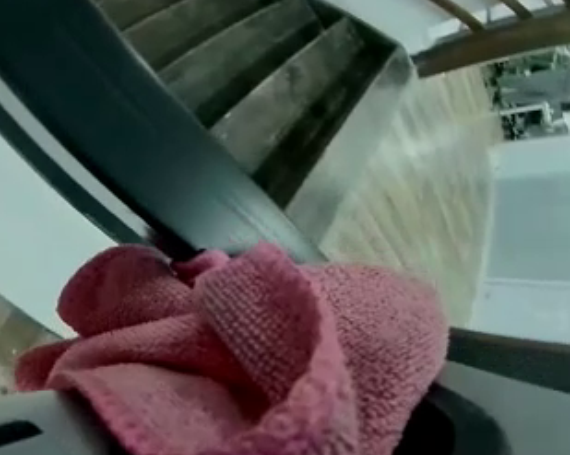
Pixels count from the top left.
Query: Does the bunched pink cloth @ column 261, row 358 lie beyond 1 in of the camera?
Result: Yes.
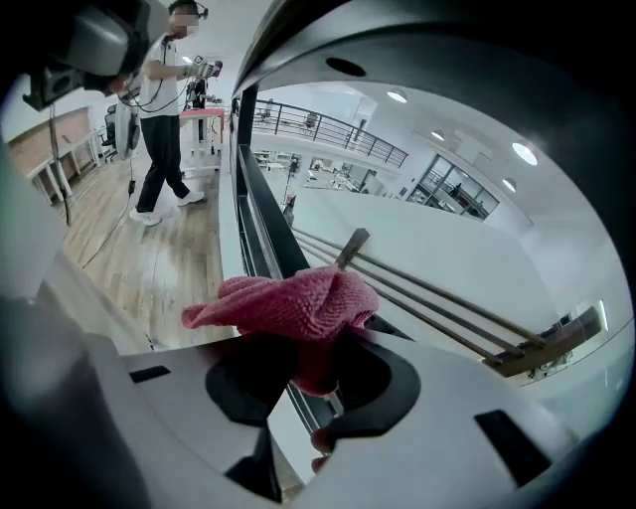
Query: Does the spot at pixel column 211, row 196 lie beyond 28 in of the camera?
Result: Yes.
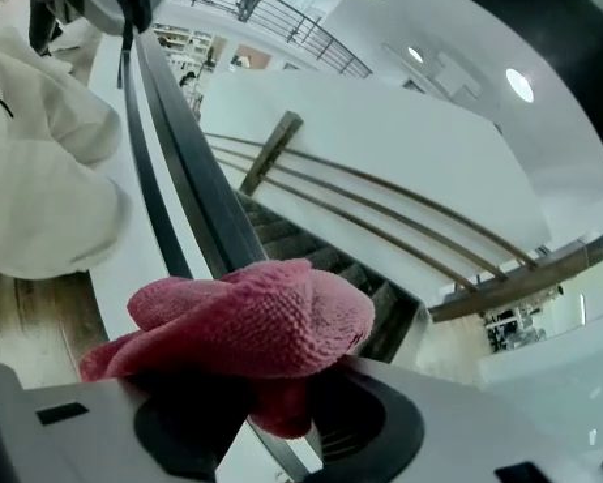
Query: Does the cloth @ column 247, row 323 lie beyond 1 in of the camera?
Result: Yes.
